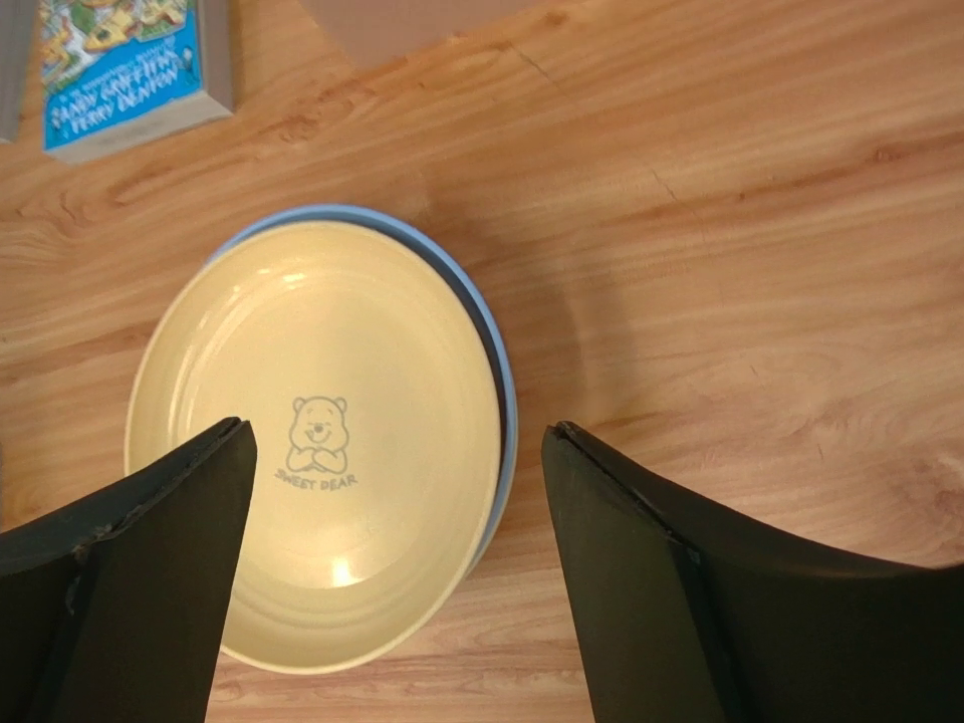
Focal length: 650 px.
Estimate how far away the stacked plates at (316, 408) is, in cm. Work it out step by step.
Real size ≈ 20.1 cm
Edges: (224, 242), (432, 615)
Size in pixels = sqrt((432 - 224)^2 + (615 - 242)^2) = 427 px
Distance from the camera = focal length * real size / size in pixels = 650 * 20.1 / 427 = 30.6 cm
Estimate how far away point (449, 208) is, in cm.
33.3
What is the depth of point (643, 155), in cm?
30.1
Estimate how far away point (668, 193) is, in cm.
29.6
